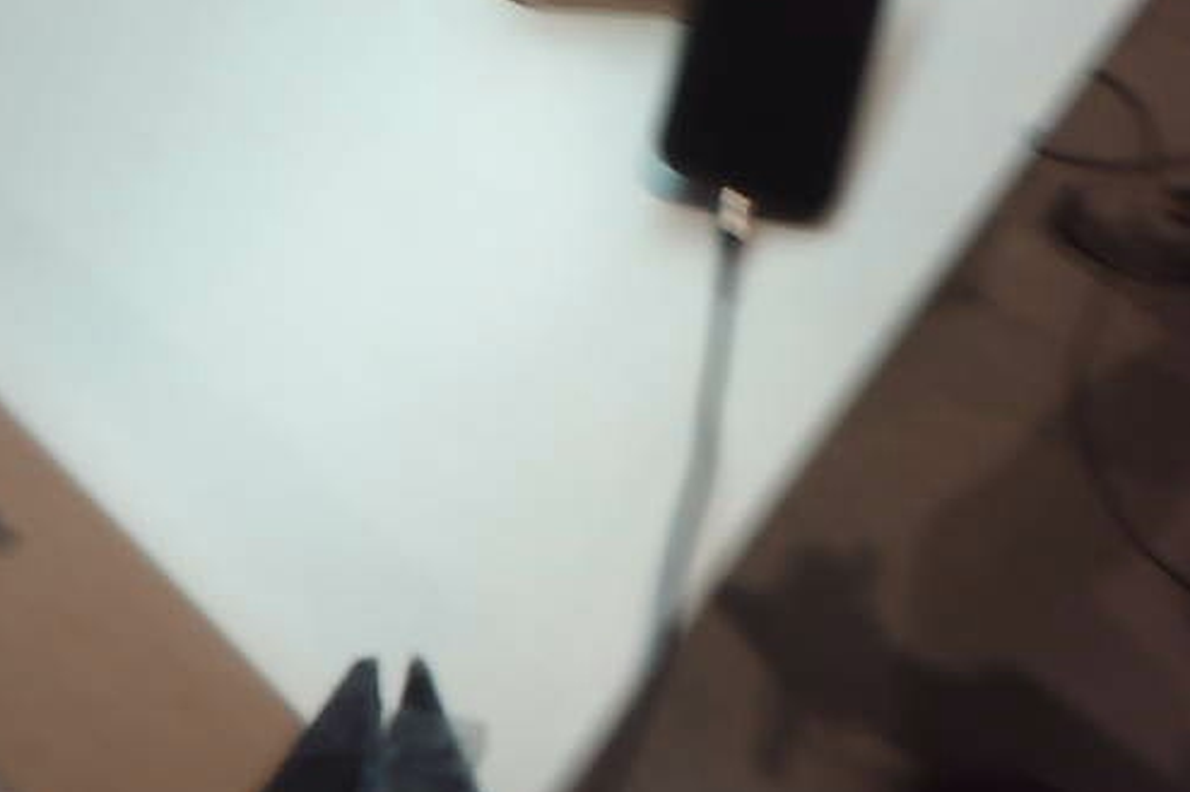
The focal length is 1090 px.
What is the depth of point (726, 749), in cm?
97.5
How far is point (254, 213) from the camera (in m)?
0.469
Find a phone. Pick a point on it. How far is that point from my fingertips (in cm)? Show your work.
Where the fingertips would meet: pixel (390, 689), depth ≈ 9.5 cm
Phone: pixel (784, 8), depth ≈ 46.5 cm
Forward = object depth − fingertip depth = 46.5 − 9.5 = 37.0 cm
Right of the fingertips ≈ 13.1 cm
Down from the fingertips ≈ -14.1 cm
Straight-line distance = √(forward² + right² + down²) = √(37.0² + 13.1² + (-14.1)²) = 41.7 cm
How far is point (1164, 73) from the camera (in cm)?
137.5
